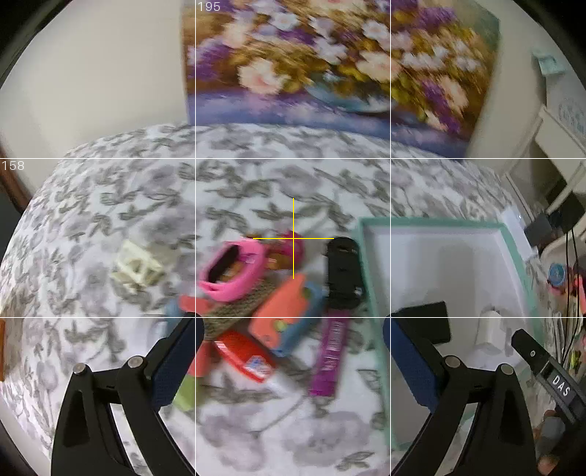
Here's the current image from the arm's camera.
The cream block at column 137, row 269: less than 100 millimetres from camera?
No
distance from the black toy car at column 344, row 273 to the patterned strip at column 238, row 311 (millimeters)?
Approx. 100 millimetres
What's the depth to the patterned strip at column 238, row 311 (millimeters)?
Approx. 180 millimetres
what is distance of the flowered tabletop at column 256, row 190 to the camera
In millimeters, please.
Approx. 269 millimetres
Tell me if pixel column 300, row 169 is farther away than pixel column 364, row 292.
Yes
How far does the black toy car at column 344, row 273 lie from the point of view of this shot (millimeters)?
Approx. 202 millimetres
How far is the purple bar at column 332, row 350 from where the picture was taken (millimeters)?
Approx. 178 millimetres
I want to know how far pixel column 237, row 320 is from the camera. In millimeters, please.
Approx. 176 millimetres
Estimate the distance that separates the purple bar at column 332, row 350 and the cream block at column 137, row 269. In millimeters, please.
Approx. 206 millimetres
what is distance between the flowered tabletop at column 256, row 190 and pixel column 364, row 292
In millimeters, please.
Approx. 173 millimetres
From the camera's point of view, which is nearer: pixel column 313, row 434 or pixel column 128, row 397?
Pixel column 128, row 397
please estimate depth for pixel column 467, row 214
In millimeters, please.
Approx. 290 millimetres
